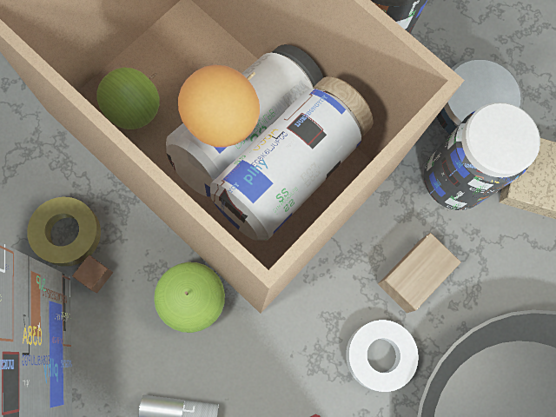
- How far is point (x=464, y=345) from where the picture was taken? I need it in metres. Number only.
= 0.590
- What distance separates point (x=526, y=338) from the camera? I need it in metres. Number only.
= 0.620
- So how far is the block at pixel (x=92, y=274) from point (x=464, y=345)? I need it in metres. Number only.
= 0.349
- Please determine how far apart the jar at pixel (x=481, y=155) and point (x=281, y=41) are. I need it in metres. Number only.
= 0.212
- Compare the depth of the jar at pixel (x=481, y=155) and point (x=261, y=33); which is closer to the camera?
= jar at pixel (x=481, y=155)
